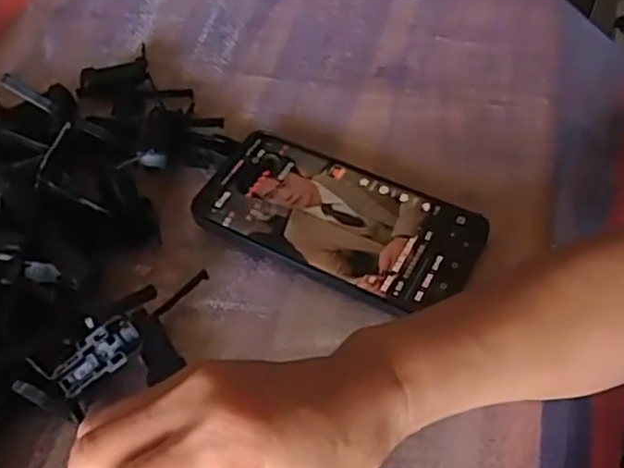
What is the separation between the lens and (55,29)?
1.812ft

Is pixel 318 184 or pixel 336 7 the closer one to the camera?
pixel 318 184

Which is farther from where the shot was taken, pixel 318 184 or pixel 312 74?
pixel 312 74

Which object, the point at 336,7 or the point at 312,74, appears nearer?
the point at 312,74

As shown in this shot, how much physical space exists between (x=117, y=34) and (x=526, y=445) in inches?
16.80

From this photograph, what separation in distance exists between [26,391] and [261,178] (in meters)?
0.174

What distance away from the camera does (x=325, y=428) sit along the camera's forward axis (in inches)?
9.38

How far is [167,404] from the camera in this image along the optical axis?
23.4 cm

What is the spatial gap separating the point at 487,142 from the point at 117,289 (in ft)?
0.816

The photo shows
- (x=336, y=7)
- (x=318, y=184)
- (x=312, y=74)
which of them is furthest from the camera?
(x=336, y=7)

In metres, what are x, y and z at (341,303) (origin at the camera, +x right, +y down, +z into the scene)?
(0.017, 0.038, 0.372)

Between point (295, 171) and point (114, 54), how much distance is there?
199 mm

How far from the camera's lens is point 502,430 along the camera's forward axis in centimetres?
31.5

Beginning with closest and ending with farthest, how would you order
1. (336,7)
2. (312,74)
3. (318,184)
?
(318,184) < (312,74) < (336,7)

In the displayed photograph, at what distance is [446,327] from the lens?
295mm

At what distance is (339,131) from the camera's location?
458 mm

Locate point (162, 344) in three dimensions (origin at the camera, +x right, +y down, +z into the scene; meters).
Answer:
(-0.078, 0.058, 0.363)

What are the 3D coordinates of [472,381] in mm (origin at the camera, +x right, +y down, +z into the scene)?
(68, 61, 283)

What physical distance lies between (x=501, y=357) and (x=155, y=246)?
214 mm

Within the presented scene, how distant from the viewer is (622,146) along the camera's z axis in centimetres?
54.0

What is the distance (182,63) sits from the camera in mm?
512

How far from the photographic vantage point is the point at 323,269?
0.380 m

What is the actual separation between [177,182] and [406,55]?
0.646 feet
